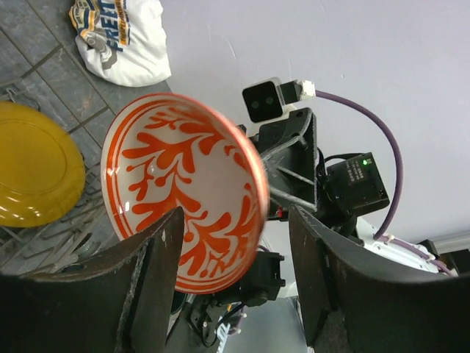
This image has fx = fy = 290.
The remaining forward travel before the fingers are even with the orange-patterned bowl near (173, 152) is 57 millimeters.
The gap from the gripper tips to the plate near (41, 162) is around 292 millimeters.
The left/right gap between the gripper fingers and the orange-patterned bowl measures 43 millimeters to the left.
